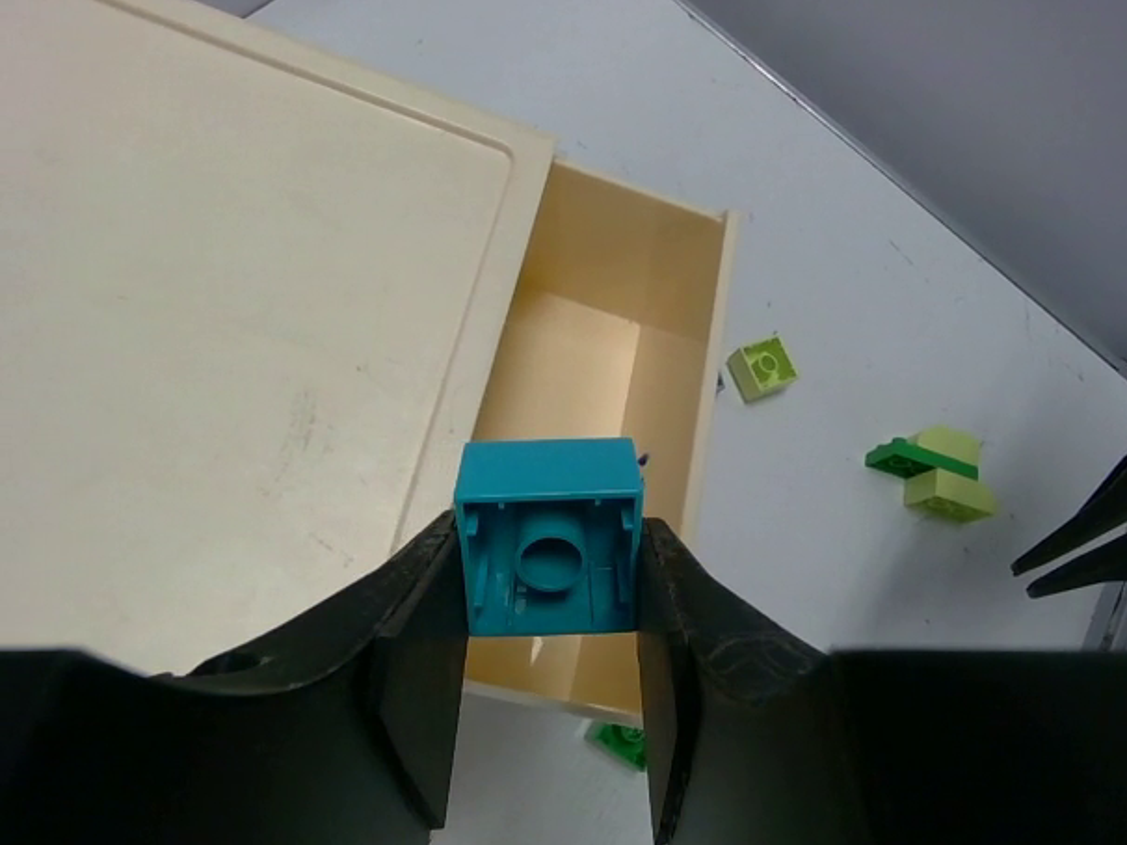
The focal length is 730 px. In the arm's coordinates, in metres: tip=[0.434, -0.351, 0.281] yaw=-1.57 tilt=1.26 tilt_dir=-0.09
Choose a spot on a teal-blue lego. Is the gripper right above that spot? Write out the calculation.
Teal-blue lego: at (547, 509)
Where the gripper would land: (554, 532)
Error right in the picture ≈ -0.006 m
Error up in the picture ≈ 0.000 m
Picture right, in the arm's axes = (cos(yaw), sin(yaw)) = (cos(-1.57), sin(-1.57)) = (0.001, -1.000)
Picture up, in the arm's axes = (-sin(yaw), cos(yaw)) = (1.000, 0.001)
Move = error right · picture right + error up · picture up = -0.006 · (0.001, -1.000) + 0.000 · (1.000, 0.001) = (0.000, 0.006) m
Goal = tip + move = (0.434, -0.351) + (0.000, 0.006) = (0.434, -0.345) m
Distance to move = √(0.000² + 0.006²) = 0.006 m
Lined up (within 0.02 m)? 0.006 < 0.02, so yes
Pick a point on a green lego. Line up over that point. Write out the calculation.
Green lego: at (763, 369)
Where the gripper would land: (554, 532)
Error right in the picture ≈ 0.189 m
Error up in the picture ≈ 0.176 m
Picture right, in the arm's axes = (cos(yaw), sin(yaw)) = (cos(-1.57), sin(-1.57)) = (0.001, -1.000)
Picture up, in the arm's axes = (-sin(yaw), cos(yaw)) = (1.000, 0.001)
Move = error right · picture right + error up · picture up = 0.189 · (0.001, -1.000) + 0.176 · (1.000, 0.001) = (0.176, -0.189) m
Goal = tip + move = (0.434, -0.351) + (0.176, -0.189) = (0.610, -0.540) m
Distance to move = √(0.176² + (-0.189)²) = 0.258 m
Lined up before moving (within 0.02 m)? 0.258 ≥ 0.02, so no
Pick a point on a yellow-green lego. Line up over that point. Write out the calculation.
Yellow-green lego: at (943, 494)
Where the gripper would land: (554, 532)
Error right in the picture ≈ 0.306 m
Error up in the picture ≈ 0.101 m
Picture right, in the arm's axes = (cos(yaw), sin(yaw)) = (cos(-1.57), sin(-1.57)) = (0.001, -1.000)
Picture up, in the arm's axes = (-sin(yaw), cos(yaw)) = (1.000, 0.001)
Move = error right · picture right + error up · picture up = 0.306 · (0.001, -1.000) + 0.101 · (1.000, 0.001) = (0.101, -0.306) m
Goal = tip + move = (0.434, -0.351) + (0.101, -0.306) = (0.535, -0.657) m
Distance to move = √(0.101² + (-0.306)²) = 0.322 m
Lined up before moving (within 0.02 m)? 0.322 ≥ 0.02, so no
